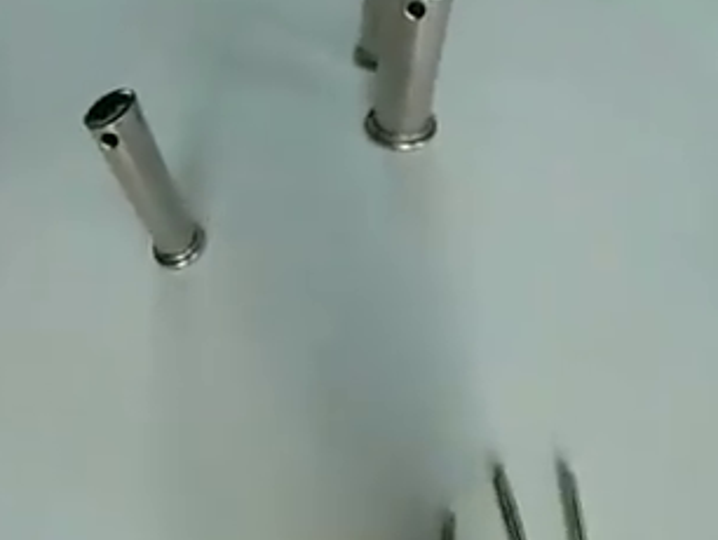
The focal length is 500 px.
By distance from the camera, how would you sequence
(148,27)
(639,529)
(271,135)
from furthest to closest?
(148,27) > (271,135) > (639,529)

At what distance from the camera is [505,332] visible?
145 millimetres

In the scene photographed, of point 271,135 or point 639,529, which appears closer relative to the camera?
point 639,529

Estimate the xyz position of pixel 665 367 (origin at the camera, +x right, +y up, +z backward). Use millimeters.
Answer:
(100, -28, -139)

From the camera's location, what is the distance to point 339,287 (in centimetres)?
15.2

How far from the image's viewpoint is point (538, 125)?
192mm

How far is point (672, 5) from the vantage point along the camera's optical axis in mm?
282

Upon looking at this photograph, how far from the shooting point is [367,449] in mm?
128

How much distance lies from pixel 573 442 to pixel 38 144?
0.252 metres

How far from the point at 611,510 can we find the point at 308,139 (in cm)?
16.3

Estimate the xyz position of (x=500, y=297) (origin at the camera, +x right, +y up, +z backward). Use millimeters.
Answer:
(44, -8, -151)

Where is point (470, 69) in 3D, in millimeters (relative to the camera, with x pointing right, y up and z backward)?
(47, 93, -210)

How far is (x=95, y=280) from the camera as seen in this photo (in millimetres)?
156

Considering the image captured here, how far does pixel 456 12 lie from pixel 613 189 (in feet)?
0.430

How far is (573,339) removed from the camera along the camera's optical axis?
144 mm

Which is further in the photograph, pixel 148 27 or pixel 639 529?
pixel 148 27

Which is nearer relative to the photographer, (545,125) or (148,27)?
(545,125)

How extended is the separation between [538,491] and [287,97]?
17.3 cm

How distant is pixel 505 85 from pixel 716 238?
111 millimetres

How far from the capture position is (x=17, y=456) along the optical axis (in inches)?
4.96

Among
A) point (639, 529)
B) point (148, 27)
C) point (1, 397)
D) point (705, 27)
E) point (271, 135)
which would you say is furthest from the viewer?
point (705, 27)

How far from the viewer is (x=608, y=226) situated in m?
0.167

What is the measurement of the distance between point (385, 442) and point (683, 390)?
0.330 ft
